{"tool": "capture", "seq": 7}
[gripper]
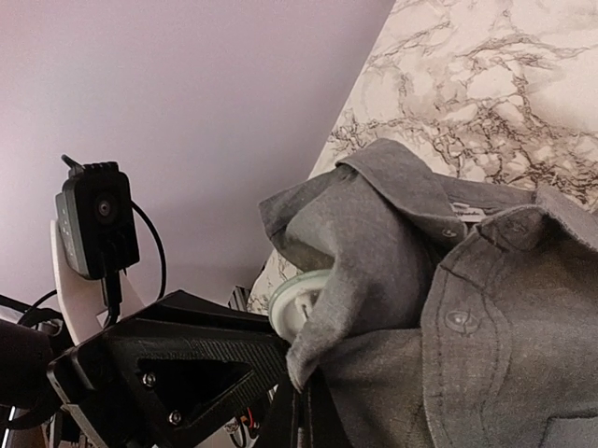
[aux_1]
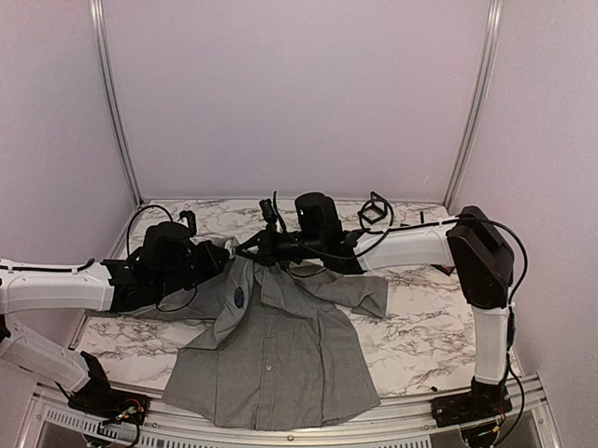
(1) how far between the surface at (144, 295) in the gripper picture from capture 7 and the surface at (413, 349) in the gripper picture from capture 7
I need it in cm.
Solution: 64.3
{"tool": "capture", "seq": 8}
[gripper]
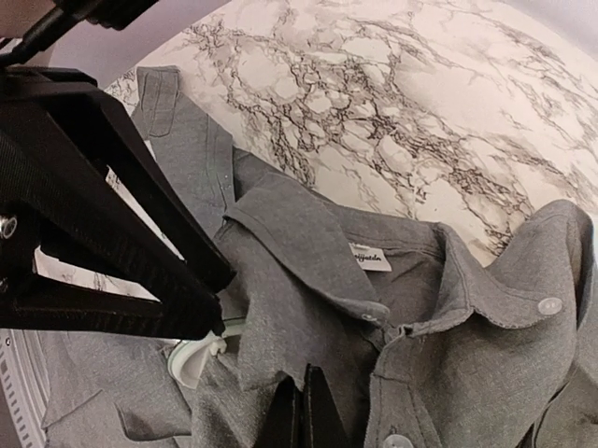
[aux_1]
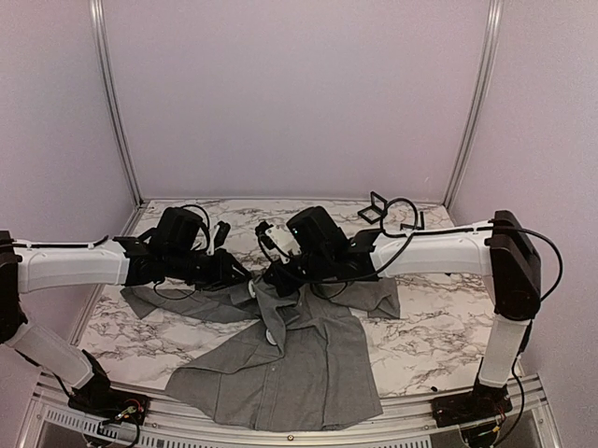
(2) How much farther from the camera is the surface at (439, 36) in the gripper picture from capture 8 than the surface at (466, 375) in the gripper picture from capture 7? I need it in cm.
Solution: 20.3
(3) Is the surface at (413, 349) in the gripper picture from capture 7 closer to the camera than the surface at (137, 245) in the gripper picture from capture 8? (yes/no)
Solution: No
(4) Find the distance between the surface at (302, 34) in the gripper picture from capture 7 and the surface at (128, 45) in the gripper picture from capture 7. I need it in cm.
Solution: 29.5
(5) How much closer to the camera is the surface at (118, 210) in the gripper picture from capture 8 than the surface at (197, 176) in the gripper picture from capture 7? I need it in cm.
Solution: 47.3
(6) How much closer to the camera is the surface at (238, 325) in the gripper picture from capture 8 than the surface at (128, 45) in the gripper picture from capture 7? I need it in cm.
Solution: 31.5
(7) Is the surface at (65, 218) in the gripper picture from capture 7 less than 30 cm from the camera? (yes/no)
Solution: Yes
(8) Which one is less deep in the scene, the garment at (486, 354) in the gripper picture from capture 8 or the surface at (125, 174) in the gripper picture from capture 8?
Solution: surface at (125, 174) in the gripper picture from capture 8
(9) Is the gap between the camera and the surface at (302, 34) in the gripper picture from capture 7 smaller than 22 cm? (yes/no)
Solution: No
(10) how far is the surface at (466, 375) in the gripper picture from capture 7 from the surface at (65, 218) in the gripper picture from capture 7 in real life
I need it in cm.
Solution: 18.0
